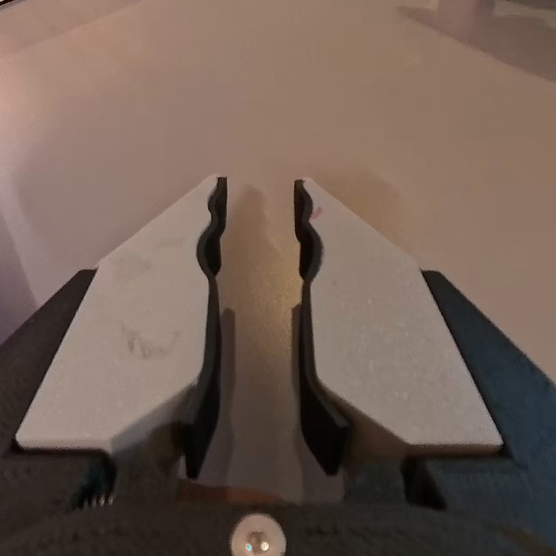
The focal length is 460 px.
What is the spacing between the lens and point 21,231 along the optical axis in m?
0.210

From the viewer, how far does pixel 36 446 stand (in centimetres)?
6.5

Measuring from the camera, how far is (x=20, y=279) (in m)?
0.199

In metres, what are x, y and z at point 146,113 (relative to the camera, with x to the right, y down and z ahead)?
(-0.072, -0.091, 0.238)

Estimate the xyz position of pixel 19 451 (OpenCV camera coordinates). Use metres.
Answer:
(-0.036, 0.023, 0.065)

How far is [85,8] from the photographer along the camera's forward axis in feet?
0.941

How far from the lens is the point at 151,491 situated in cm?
6.0

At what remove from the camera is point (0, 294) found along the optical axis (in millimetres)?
196

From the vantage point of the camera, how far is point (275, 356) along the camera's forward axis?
177 millimetres

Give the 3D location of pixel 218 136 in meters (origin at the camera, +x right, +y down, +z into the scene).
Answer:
(-0.031, -0.074, 0.228)

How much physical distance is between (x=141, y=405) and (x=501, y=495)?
0.050 m

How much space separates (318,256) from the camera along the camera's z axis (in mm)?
99

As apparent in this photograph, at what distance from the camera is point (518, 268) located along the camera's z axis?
185 mm
